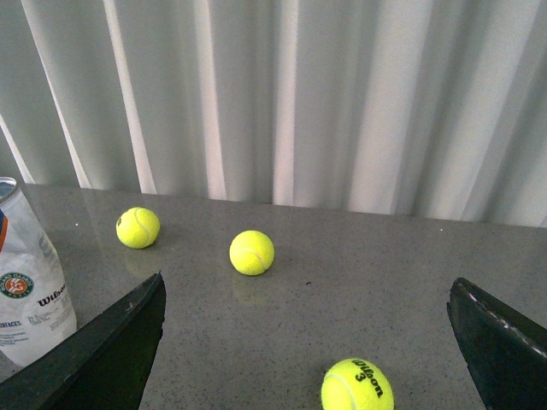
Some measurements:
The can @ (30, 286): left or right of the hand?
Left.

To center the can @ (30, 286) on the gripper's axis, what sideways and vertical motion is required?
Left 239 mm, down 154 mm.

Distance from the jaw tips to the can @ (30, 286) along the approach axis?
Approx. 163 mm.

